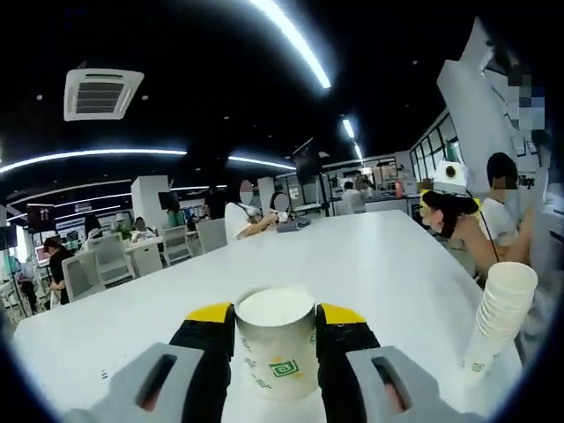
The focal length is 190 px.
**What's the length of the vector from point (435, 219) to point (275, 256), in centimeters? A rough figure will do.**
64 centimeters.

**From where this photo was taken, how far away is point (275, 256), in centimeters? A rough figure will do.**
80 centimeters.

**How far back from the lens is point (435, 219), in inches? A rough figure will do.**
10 inches.

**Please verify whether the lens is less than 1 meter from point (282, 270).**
Yes.

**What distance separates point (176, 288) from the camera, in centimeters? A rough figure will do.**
55 centimeters.

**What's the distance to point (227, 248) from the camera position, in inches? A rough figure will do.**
44 inches.

